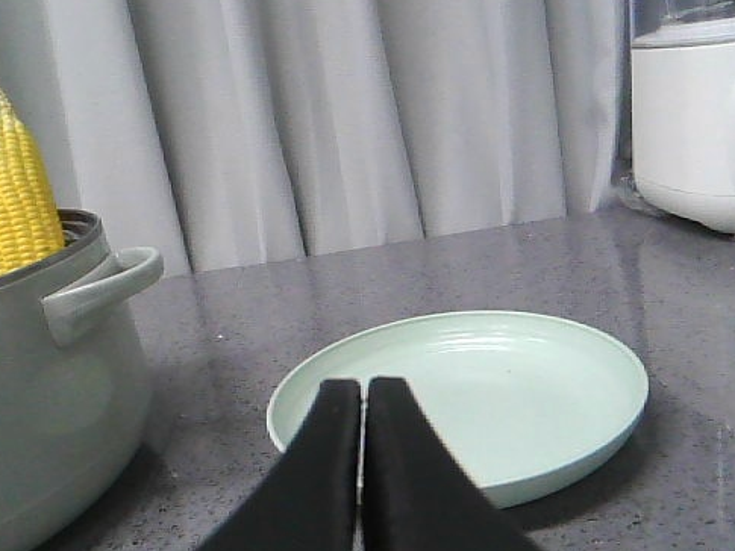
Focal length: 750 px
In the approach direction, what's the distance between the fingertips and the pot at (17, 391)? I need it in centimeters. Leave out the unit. 18.1
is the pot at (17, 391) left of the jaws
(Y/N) Y
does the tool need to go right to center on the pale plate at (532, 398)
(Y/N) Y
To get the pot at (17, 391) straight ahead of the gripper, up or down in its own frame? down
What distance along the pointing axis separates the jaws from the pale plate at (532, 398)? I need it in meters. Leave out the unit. 0.255
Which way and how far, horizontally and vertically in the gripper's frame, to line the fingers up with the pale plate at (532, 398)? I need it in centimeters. 9.5 to the right / 15.7 down
